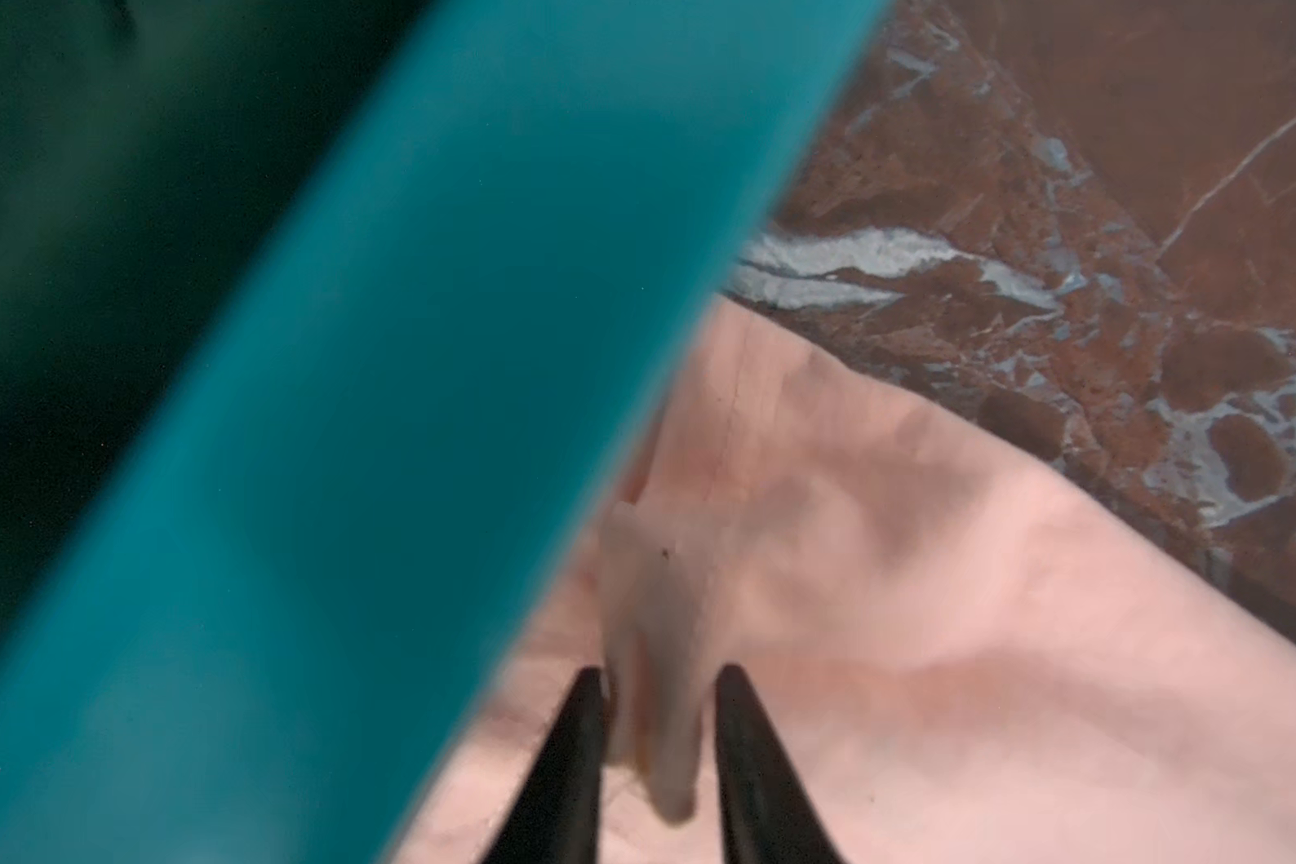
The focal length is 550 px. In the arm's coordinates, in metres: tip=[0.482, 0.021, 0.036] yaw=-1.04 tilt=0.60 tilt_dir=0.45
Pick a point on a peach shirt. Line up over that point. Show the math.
Peach shirt: pixel (938, 664)
Where the gripper would land: (648, 662)
Gap right in the image: about 0.062 m
Gap up in the image: about -0.001 m
Image right, in the arm's axes = (cos(yaw), sin(yaw)) = (cos(-1.04), sin(-1.04)) = (0.506, -0.862)
Image up, in the arm's axes = (-sin(yaw), cos(yaw)) = (0.862, 0.506)
Move = gap right * image right + gap up * image up = 0.062 * (0.506, -0.862) + (-0.001) * (0.862, 0.506) = (0.031, -0.054) m
New position = tip + move = (0.482, 0.021) + (0.031, -0.054) = (0.513, -0.033) m
Distance to move = sqrt(0.031^2 + (-0.054)^2) = 0.062 m
Already lined up (within 0.02 m)? 0.062 >= 0.02, so no
